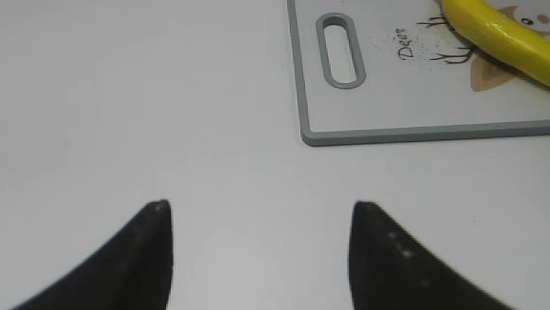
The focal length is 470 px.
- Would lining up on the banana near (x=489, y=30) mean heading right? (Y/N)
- Y
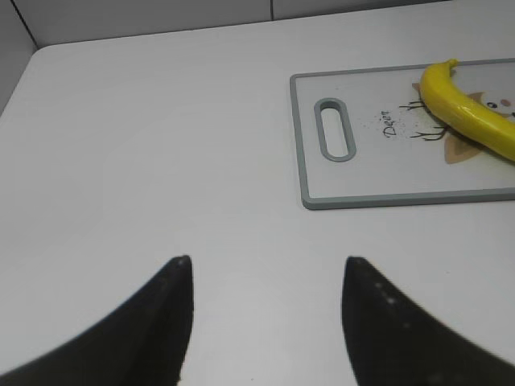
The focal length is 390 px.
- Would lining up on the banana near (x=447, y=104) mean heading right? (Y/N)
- Y
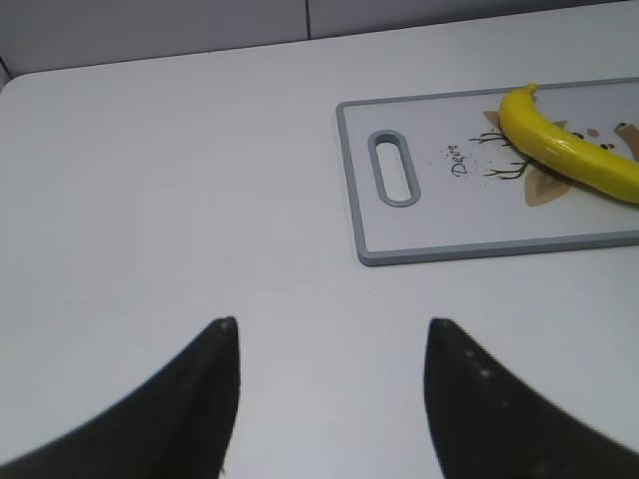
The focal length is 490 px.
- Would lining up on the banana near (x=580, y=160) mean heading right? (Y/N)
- Y
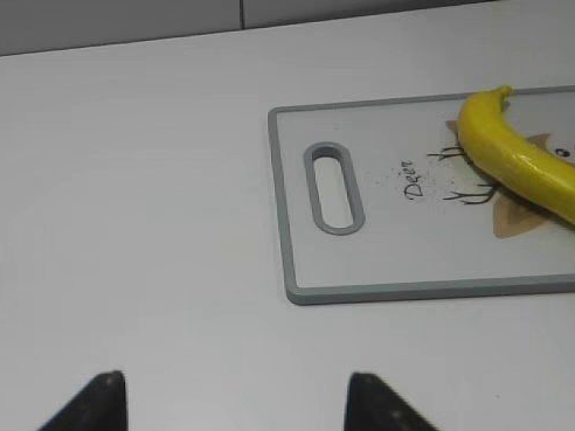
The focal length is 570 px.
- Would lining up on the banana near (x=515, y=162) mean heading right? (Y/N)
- Y
